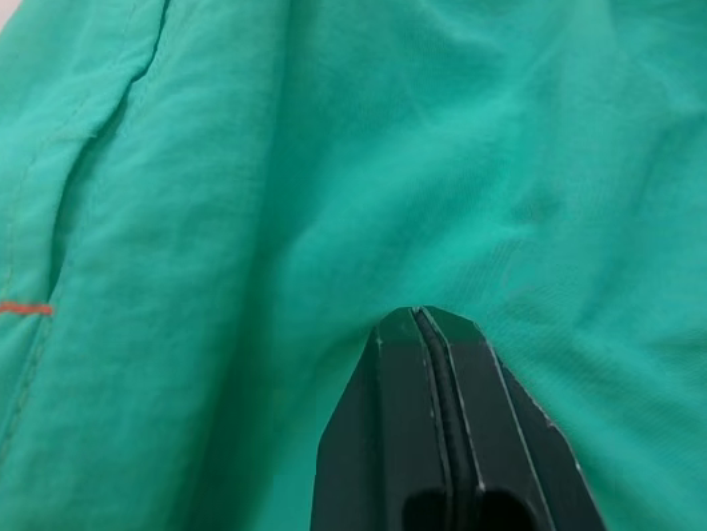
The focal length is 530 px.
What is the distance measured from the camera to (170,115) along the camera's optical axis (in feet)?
0.280

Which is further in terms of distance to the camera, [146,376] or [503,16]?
[503,16]

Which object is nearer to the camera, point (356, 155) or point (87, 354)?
point (87, 354)

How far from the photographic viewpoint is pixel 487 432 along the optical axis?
2.41 inches

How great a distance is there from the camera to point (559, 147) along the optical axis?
10.1cm

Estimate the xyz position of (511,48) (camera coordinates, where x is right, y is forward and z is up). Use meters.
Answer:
(0.034, 0.113, 0.047)

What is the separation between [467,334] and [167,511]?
0.154 ft

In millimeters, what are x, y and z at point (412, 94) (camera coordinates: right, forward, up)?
(12, 109, 35)

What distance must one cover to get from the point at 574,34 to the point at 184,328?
0.097 metres

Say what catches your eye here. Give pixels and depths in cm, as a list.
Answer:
- cloth (331,163): 10.2 cm

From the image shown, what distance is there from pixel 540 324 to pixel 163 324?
0.061 m

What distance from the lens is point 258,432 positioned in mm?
83

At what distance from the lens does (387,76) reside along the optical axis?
108 mm

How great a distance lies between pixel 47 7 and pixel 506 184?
4.44 inches

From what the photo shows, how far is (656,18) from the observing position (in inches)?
4.32

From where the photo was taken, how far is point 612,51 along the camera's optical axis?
0.106 metres

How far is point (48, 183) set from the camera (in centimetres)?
8.9
